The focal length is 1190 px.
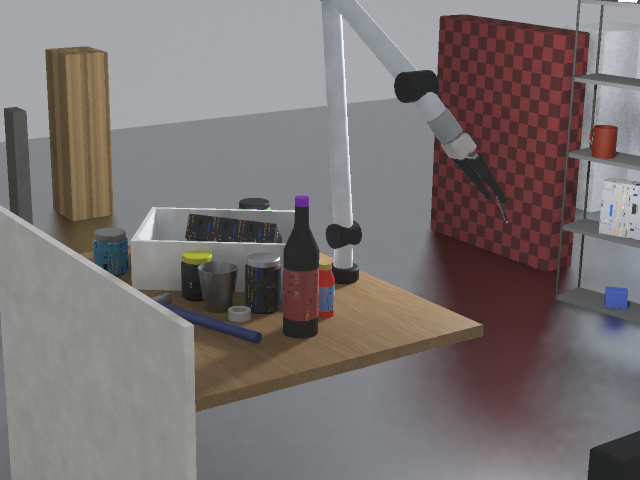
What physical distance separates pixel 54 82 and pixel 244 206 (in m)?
2.648

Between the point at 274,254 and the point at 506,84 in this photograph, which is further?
the point at 506,84

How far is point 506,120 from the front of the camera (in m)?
4.978

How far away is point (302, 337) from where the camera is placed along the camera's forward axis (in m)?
2.522

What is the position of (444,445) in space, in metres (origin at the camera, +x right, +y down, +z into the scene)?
(0.357, 0.589, 3.399)

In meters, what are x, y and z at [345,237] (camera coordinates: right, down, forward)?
(0.061, -0.006, 2.835)

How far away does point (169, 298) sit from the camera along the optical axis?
106.21 inches

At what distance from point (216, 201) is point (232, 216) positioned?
114.13 inches

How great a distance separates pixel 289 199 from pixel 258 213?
294.8 centimetres

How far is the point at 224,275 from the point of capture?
2.626 m

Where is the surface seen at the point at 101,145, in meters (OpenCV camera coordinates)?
(-1.018, -0.440, 5.523)

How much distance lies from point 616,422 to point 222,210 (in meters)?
1.400

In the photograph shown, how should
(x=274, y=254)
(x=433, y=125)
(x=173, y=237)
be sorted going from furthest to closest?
(x=173, y=237)
(x=274, y=254)
(x=433, y=125)

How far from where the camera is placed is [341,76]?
277.8cm

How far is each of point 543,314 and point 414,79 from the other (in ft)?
7.597

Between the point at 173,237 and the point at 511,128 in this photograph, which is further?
the point at 511,128

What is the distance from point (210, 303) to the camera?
2.655m

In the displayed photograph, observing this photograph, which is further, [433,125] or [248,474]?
[248,474]

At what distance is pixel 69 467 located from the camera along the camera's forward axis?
275.4 cm

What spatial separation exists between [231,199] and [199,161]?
0.862 metres

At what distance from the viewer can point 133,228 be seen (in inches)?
214.55

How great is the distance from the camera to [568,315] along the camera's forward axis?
174.81 inches

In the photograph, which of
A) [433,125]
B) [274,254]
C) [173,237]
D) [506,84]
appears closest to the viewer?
[433,125]
